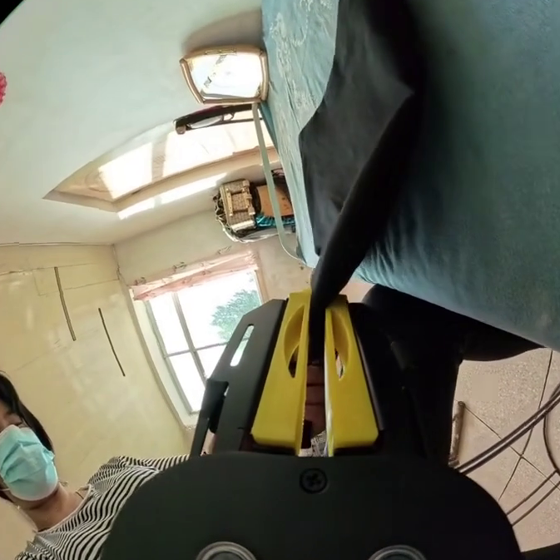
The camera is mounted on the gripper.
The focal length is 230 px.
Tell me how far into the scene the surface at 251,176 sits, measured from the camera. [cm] 289.7 centimetres
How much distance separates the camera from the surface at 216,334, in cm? 436.1 centimetres
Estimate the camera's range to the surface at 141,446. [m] 3.118 metres
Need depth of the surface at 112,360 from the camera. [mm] 3329 millimetres
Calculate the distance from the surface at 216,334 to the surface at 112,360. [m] 1.990 metres
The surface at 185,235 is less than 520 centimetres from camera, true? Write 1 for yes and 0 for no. 1
